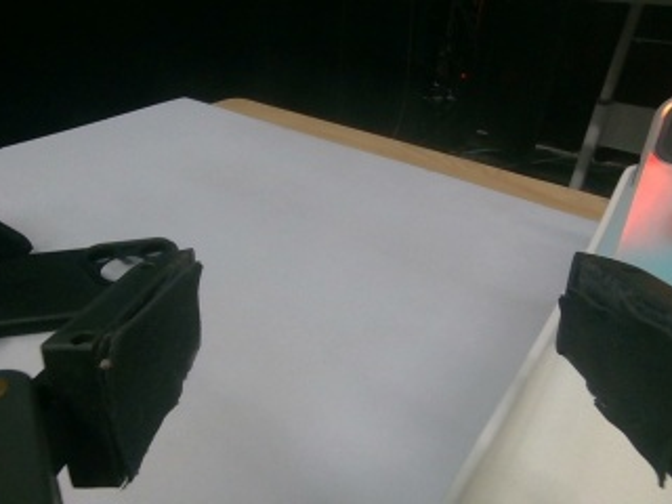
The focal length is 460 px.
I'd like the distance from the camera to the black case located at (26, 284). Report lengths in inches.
11.5
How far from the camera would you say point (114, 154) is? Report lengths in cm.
49.3
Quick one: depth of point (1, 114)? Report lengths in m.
0.998
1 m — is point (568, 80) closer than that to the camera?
no
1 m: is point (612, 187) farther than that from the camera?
yes
